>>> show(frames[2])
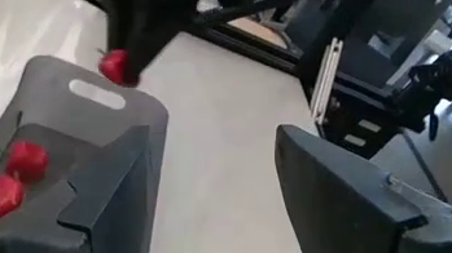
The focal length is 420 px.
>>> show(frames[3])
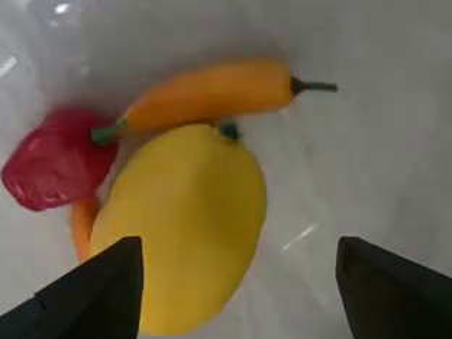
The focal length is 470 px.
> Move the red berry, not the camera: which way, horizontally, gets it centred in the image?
Right
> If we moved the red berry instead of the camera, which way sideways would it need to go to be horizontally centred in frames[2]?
Right
